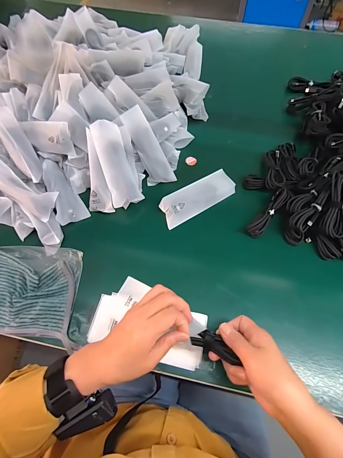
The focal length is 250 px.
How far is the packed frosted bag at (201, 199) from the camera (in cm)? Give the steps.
Edge pixels: (165, 217), (232, 180)
Physical size: about 15.1 cm
Size in pixels = sqrt((232 - 165)^2 + (217 - 180)^2) = 77 px
Depth = focal length * physical size / size in pixels = 250 * 15.1 / 77 = 49.0 cm
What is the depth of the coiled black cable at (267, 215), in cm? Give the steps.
Edge pixels: (288, 189), (249, 235)
Physical size: about 11.3 cm
Size in pixels = sqrt((288 - 249)^2 + (235 - 189)^2) = 60 px
Depth = focal length * physical size / size in pixels = 250 * 11.3 / 60 = 47.1 cm
